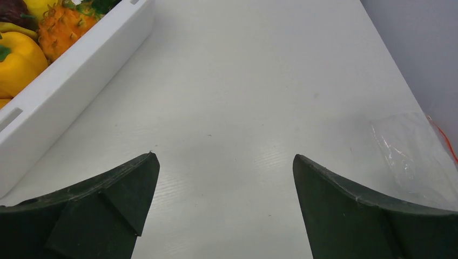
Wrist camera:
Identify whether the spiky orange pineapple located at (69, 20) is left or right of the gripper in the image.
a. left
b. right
a.

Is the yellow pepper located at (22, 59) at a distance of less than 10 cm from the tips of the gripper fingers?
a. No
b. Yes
a.

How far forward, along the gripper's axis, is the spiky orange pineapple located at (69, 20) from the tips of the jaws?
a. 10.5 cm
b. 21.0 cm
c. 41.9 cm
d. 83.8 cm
b.

